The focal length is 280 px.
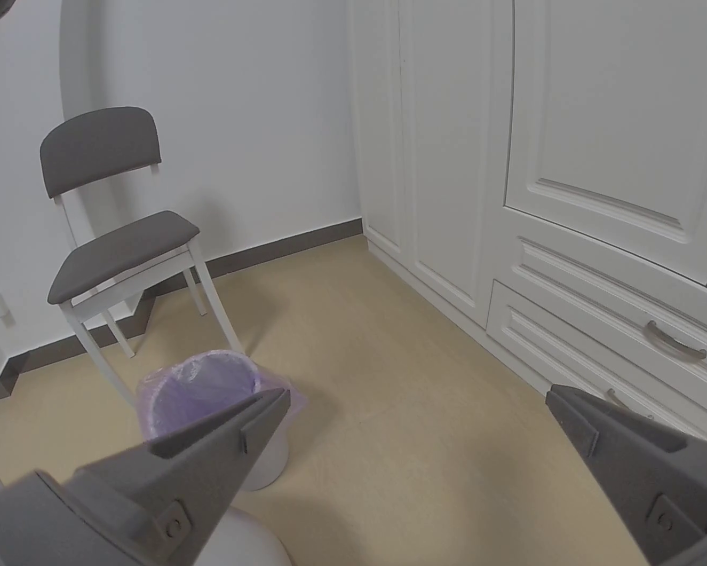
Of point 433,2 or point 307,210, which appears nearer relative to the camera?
point 433,2

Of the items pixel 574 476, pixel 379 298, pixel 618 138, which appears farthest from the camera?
pixel 379 298

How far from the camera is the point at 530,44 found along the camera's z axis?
11.76 inches

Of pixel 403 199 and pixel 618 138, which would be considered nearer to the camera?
pixel 618 138

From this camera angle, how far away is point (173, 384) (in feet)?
1.67

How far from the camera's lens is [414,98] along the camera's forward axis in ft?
2.11

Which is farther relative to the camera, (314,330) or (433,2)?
(314,330)

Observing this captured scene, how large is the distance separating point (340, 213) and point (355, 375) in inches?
36.22

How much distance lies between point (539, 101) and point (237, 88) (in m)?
1.15

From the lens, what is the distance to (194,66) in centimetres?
87.0

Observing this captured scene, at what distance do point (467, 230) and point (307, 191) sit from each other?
0.91 meters

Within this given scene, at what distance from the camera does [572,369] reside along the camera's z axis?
460mm

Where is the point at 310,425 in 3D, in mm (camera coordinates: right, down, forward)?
(-115, 346, 653)

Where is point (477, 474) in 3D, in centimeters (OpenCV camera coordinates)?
(23.5, 40.8, 47.7)

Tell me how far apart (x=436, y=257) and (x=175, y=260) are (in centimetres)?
70.4

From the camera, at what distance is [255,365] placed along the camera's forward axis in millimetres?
516

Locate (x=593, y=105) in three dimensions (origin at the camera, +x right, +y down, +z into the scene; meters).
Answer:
(0.343, -0.262, 0.258)

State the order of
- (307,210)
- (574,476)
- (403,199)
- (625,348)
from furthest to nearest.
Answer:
(307,210)
(403,199)
(574,476)
(625,348)

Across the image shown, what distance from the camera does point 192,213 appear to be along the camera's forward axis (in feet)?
3.80

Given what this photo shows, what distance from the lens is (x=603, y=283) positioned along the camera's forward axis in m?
0.34

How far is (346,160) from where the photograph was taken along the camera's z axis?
1313 mm

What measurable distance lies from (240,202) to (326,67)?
72.8 centimetres

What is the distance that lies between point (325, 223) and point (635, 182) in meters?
1.32
